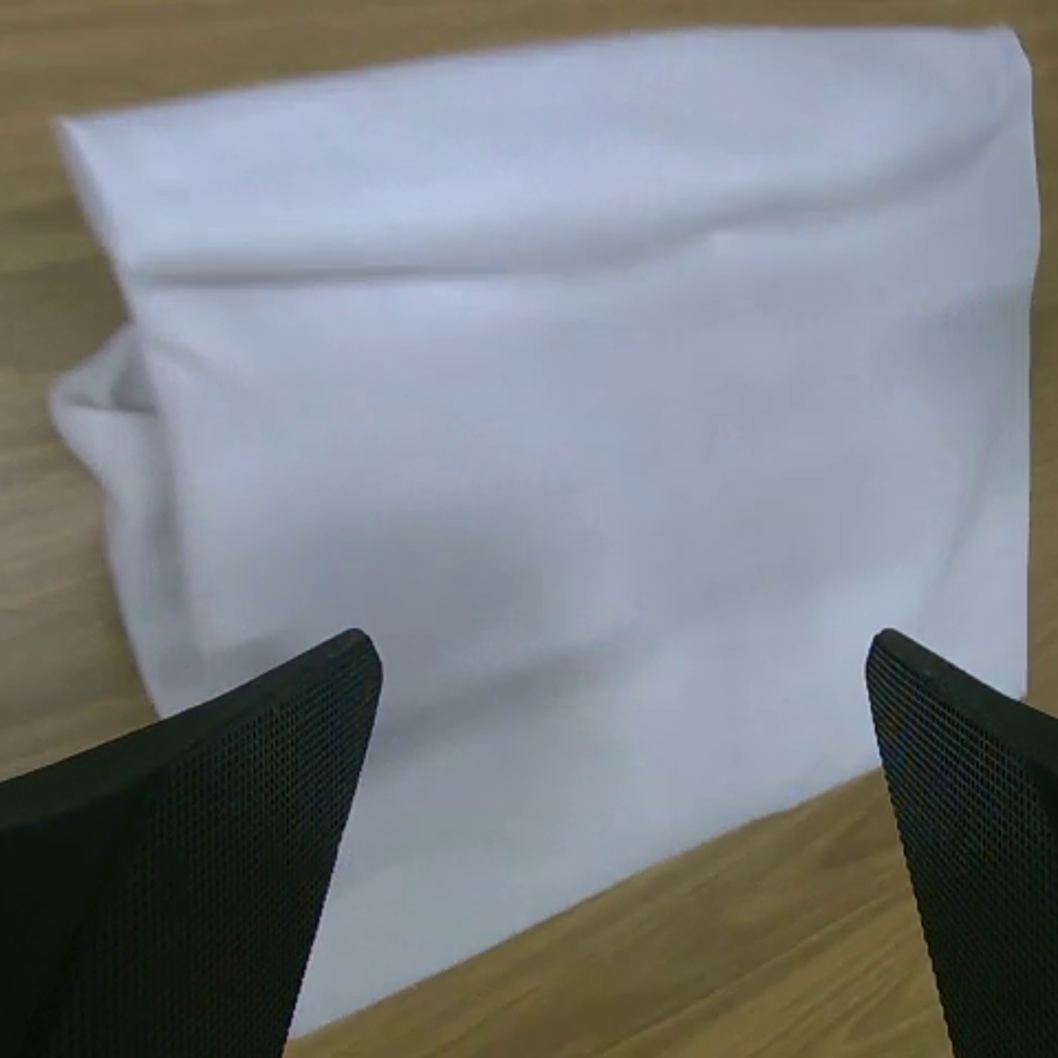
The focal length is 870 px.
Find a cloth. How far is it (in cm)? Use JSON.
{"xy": [591, 369], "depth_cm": 22.3}
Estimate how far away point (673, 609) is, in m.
0.242
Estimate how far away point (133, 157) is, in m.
0.178
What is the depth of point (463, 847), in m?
0.231
